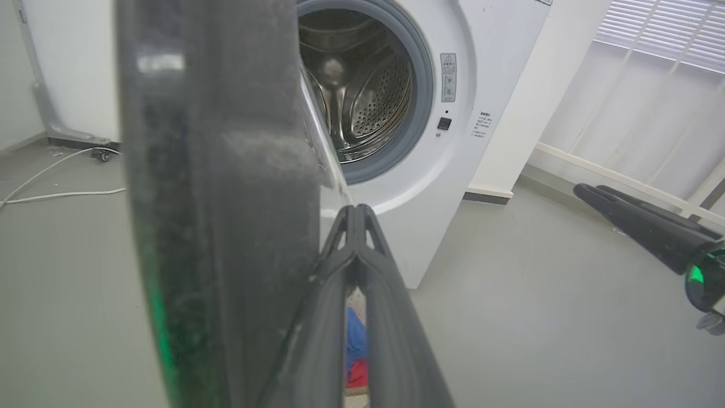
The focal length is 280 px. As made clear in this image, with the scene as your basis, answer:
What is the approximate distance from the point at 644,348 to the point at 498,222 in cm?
62.3

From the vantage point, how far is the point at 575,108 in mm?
1632

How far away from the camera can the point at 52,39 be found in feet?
2.832

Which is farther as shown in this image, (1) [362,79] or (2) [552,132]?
(2) [552,132]

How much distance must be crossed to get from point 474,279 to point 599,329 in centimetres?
40.2

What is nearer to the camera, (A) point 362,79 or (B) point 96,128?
(A) point 362,79

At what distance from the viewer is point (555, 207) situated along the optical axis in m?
1.539

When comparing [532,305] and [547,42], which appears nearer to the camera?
[532,305]

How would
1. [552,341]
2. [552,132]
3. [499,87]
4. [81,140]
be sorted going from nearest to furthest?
[499,87] → [552,341] → [81,140] → [552,132]

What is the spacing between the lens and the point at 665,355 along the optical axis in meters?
0.793

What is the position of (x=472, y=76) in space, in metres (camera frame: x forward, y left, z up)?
(0.484, -0.194, 0.207)

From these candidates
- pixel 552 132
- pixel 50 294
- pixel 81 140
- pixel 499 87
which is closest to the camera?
pixel 499 87

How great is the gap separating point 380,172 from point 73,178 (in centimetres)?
108.7

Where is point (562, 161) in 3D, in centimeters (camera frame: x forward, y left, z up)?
(175.7, -129.0, 21.7)

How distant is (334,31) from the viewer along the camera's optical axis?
29.01 inches

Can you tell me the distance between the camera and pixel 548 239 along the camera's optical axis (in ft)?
4.022

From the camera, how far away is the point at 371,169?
580 mm

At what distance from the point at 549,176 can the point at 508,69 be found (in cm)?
165.4

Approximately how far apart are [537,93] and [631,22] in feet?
2.663

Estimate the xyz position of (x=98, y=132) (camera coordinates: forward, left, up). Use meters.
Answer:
(1.048, 1.017, 0.244)

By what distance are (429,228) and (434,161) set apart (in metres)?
0.166

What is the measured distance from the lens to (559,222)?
139.2 cm

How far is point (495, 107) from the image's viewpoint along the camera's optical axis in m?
0.509
